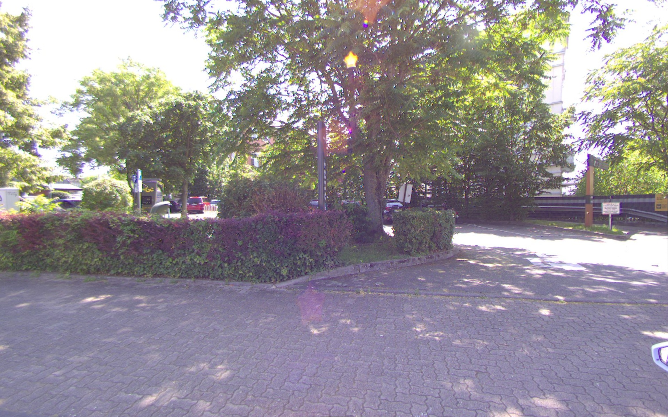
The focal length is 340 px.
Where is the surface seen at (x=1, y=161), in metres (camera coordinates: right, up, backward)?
(-10.19, 1.46, -10.43)

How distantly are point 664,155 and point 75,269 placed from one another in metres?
23.3

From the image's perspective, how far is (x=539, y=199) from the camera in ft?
74.1

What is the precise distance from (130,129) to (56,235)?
54.0ft

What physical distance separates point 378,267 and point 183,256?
3.47 metres

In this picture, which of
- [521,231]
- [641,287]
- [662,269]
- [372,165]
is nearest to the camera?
[641,287]

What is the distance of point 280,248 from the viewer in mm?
5666

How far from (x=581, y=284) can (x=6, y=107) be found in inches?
715

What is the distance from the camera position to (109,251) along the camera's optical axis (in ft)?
19.9

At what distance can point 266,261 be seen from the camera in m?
5.62

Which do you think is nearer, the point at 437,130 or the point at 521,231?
the point at 437,130

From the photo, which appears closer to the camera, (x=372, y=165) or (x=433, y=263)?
(x=433, y=263)

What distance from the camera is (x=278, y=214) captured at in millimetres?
5613

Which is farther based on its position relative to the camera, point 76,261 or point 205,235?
point 76,261

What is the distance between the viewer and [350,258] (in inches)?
273

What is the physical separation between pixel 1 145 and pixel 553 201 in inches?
1096

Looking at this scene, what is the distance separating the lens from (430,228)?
853 centimetres

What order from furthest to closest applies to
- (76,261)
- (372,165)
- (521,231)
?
(521,231) > (372,165) > (76,261)

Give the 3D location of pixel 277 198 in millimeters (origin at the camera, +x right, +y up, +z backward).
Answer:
(-1137, 221, -6538)

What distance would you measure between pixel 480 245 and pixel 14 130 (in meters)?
16.8

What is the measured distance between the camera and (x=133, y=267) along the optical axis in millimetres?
6001

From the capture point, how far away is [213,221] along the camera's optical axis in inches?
223

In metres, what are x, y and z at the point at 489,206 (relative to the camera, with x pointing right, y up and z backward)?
(9.32, 0.27, -20.84)
